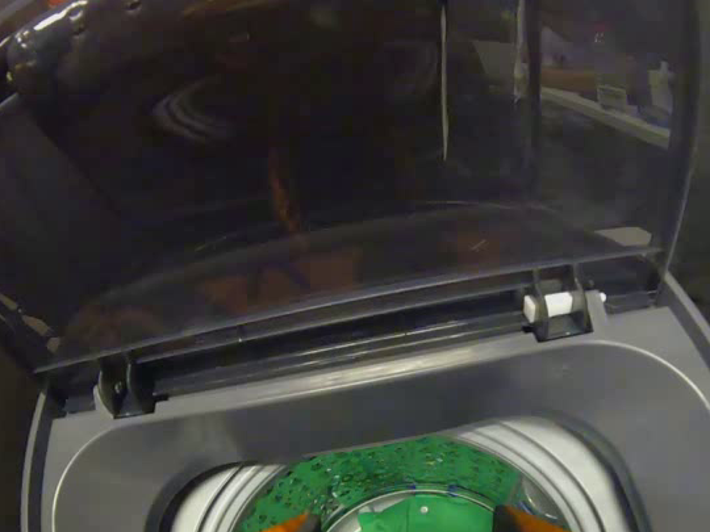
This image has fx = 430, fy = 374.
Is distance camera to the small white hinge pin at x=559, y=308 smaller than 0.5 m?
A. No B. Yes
B.
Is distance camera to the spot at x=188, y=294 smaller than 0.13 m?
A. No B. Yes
A.
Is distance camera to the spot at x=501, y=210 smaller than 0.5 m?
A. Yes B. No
A.
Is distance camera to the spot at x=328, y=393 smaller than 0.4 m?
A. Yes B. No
A.
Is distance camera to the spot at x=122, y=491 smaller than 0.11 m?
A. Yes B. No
B.
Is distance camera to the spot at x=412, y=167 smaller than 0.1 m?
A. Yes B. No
B.
